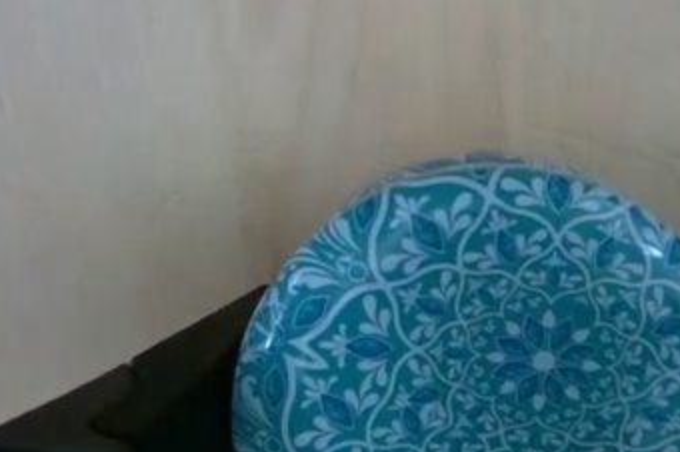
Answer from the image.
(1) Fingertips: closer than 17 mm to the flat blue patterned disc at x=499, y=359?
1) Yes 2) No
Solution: 2
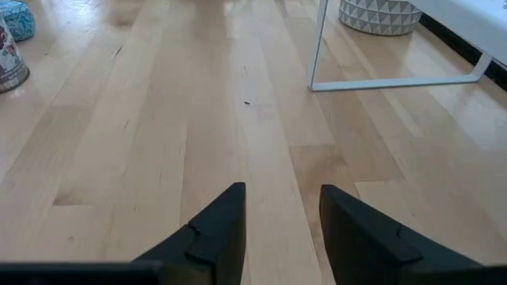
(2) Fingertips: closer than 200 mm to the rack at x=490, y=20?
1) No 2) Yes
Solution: 2
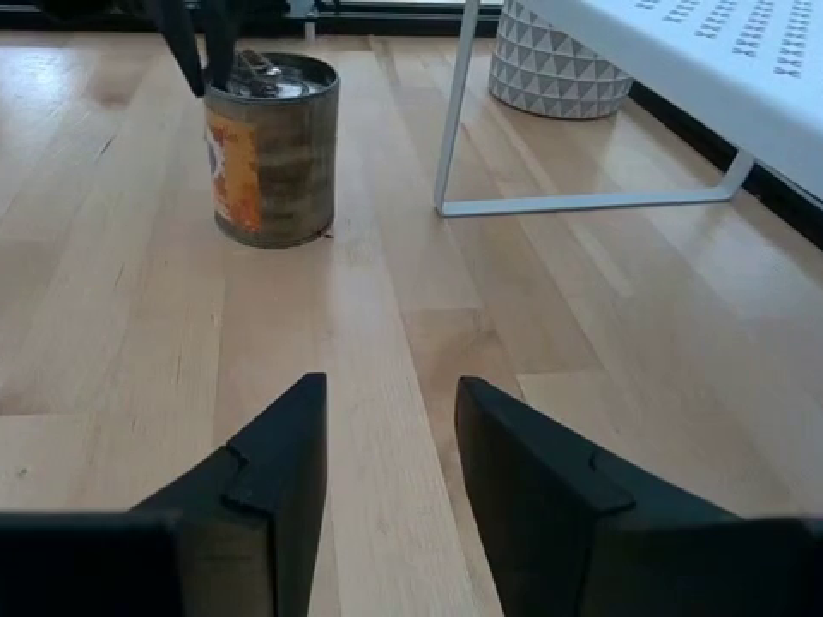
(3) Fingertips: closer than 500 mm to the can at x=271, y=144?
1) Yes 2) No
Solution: 1
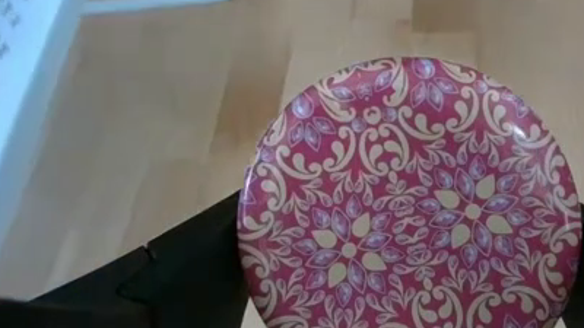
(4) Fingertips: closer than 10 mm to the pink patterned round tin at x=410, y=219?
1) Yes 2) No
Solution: 2
